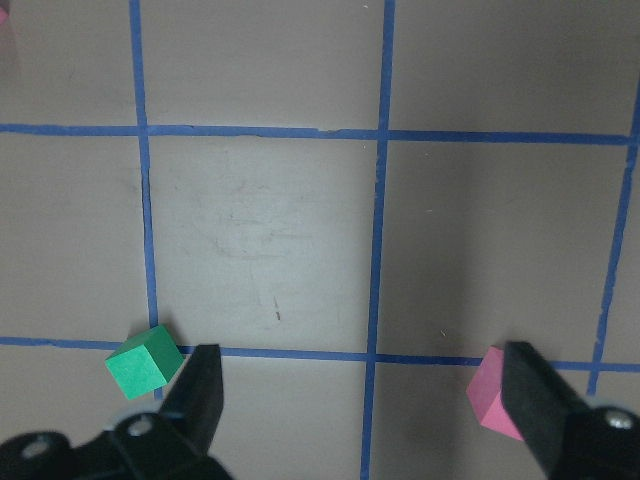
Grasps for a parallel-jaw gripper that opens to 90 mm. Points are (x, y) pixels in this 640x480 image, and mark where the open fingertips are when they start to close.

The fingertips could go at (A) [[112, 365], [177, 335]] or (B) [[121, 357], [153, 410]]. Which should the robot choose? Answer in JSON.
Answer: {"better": "A", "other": "finger_hits_object"}

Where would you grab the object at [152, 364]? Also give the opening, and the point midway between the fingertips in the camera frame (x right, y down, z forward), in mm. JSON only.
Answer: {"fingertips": [[129, 323], [163, 392]], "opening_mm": 85, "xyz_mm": [-194, 129, 500]}

